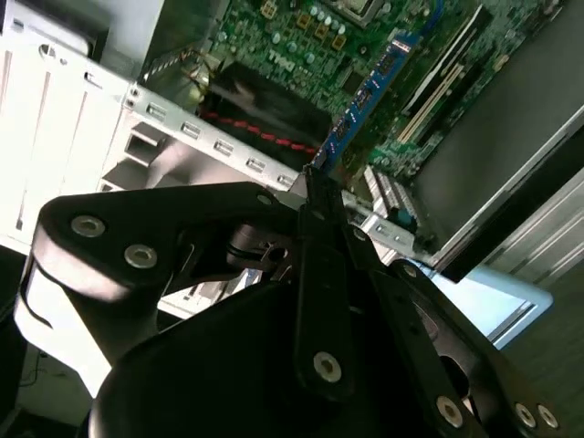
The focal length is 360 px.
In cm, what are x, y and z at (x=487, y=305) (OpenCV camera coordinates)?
(26.1, 11.8, 47.5)

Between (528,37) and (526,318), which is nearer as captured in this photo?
(528,37)

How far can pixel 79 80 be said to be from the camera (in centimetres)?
20.5

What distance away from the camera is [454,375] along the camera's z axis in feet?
0.335

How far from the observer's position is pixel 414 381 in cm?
7.1

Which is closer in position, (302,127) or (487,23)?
(302,127)

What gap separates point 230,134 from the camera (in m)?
0.222

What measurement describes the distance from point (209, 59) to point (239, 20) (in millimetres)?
49

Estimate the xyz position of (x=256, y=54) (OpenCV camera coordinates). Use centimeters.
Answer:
(-3.2, -15.2, 33.8)

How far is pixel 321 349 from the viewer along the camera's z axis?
2.75 inches

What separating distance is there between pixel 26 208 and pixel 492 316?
0.632m

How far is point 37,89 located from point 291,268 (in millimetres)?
415

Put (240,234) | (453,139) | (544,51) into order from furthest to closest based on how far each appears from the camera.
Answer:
(453,139)
(544,51)
(240,234)

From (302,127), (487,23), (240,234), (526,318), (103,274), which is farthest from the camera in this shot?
(526,318)

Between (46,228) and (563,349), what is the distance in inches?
93.00

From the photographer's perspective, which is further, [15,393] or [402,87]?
[15,393]

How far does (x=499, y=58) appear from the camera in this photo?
1.076 feet

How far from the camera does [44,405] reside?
2012 millimetres

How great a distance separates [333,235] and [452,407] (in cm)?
6.4

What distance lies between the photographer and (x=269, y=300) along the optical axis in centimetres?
8.5

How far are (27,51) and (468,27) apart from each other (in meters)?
0.283

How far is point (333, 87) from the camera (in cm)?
35.1

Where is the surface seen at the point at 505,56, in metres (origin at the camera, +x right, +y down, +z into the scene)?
(0.194, -0.145, 0.323)
